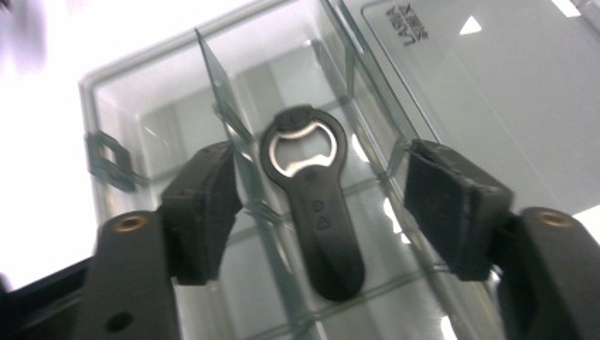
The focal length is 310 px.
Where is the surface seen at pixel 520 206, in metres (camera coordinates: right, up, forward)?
(0.101, -0.016, 0.139)

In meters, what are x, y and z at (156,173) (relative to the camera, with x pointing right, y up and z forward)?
(-0.084, -0.002, 0.181)

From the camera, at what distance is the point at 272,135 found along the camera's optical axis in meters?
0.172

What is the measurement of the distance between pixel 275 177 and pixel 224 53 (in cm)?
9.6

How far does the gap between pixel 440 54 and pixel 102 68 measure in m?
0.224

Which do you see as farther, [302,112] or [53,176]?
[53,176]

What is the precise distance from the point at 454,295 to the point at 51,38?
1.052 feet

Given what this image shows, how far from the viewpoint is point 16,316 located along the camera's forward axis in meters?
0.159

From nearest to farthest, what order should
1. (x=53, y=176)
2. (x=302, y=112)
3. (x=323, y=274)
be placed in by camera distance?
1. (x=323, y=274)
2. (x=302, y=112)
3. (x=53, y=176)

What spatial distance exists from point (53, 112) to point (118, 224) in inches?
7.77

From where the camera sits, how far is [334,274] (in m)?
0.139

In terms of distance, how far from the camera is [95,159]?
0.148 m

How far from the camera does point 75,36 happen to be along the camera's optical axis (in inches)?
9.15

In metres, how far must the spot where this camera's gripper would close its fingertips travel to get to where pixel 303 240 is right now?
0.042

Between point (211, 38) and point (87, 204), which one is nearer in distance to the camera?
point (87, 204)

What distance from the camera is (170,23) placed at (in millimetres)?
219

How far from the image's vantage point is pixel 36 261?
177mm

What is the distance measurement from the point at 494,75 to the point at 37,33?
0.325 metres

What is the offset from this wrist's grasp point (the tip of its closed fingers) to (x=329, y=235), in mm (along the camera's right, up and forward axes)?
(5, -22, 30)

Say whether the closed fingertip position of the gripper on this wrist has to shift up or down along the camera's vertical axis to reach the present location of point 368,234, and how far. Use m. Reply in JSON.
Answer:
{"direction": "down", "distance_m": 0.023}

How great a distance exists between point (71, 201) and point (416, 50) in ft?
0.736

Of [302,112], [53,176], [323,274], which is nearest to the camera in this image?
[323,274]

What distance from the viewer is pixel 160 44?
8.41 inches

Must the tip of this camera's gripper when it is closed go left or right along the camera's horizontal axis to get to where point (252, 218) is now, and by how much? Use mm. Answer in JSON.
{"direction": "left", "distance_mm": 33}

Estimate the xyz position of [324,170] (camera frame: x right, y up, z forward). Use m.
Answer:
(0.013, 0.000, 0.155)

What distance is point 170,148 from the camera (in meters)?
0.185

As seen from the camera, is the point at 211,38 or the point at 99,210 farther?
the point at 211,38
